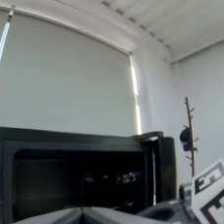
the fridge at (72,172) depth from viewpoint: 0.55m
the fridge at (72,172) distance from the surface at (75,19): 1.93m
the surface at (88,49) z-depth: 1.94m
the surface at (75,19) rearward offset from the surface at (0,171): 1.59m
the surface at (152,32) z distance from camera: 2.59m
